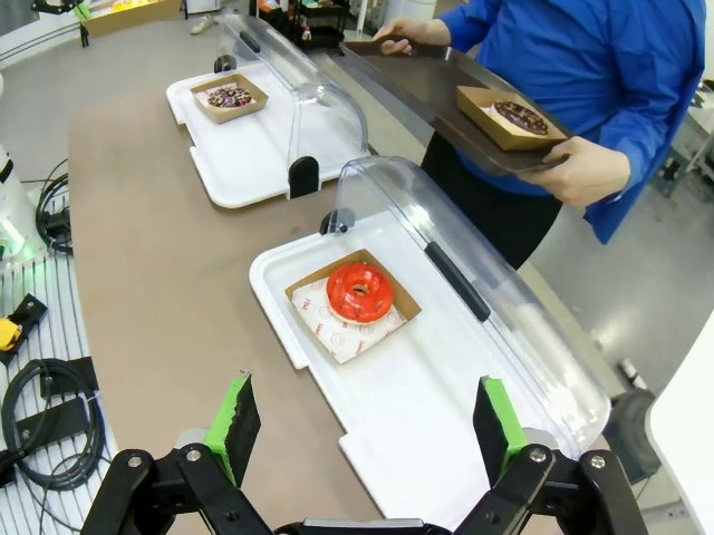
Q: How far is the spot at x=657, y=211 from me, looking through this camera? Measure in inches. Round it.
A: 99
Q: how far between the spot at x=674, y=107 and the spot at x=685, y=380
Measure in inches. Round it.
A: 21
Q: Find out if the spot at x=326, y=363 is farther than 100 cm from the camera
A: No.
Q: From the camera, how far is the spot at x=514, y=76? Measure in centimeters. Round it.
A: 60
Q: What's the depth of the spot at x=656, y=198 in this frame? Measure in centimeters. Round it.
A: 262
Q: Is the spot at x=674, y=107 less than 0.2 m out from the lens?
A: No.
